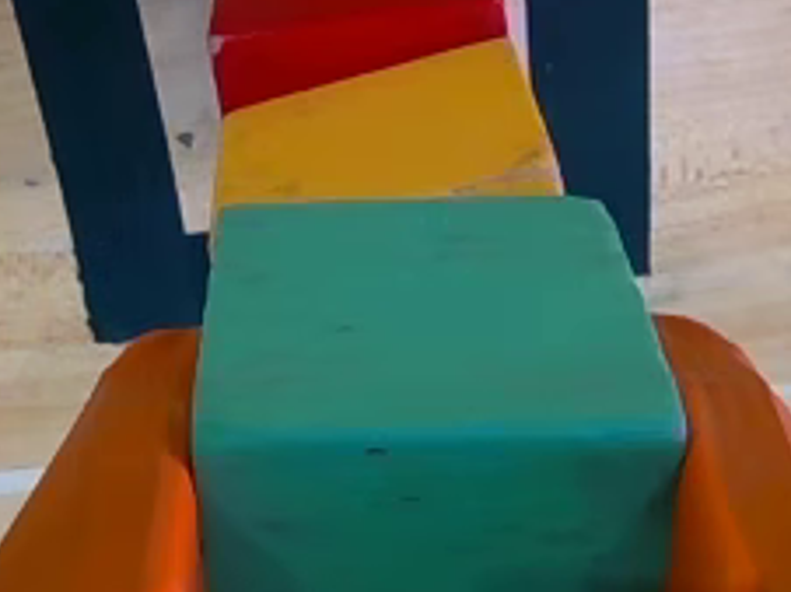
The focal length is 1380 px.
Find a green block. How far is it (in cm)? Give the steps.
Location: (442, 425)
Endpoints: (198, 473), (681, 458)
Size in the image = √((681 − 198)² + (473 − 458)²) = 483 px
Real size ≈ 4.0 cm
Distance = focal length × real size / size in the image = 1380 × 4.0 / 483 = 11.4 cm
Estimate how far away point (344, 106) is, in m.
0.18
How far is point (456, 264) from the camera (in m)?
0.13
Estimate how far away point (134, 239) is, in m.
0.24
